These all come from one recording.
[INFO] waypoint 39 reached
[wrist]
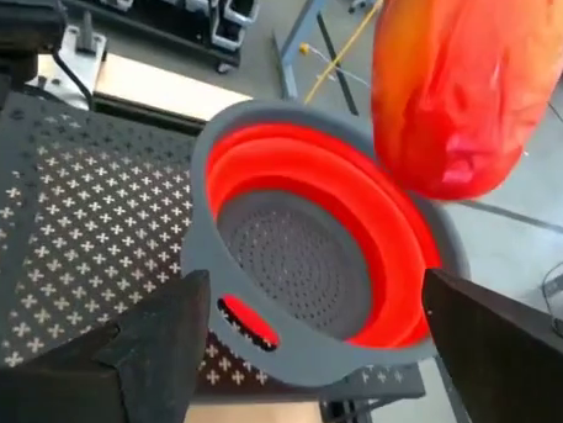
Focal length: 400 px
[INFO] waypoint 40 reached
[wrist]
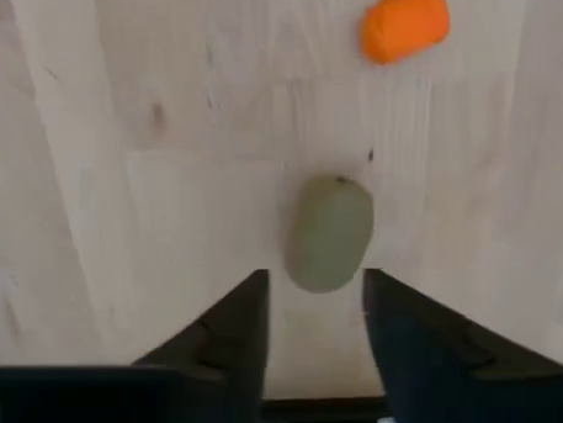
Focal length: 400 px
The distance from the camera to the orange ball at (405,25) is 19.0 centimeters.
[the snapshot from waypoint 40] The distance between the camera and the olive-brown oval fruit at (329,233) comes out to 21.9 centimeters.
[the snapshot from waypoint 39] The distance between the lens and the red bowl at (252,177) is 31.3 centimeters.
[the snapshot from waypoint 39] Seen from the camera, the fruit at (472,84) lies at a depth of 13.4 centimeters.
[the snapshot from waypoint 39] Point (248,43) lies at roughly 255.7 centimeters from the camera.
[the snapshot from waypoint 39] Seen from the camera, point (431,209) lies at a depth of 31.0 centimeters.
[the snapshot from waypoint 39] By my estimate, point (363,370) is 28.3 centimeters from the camera.
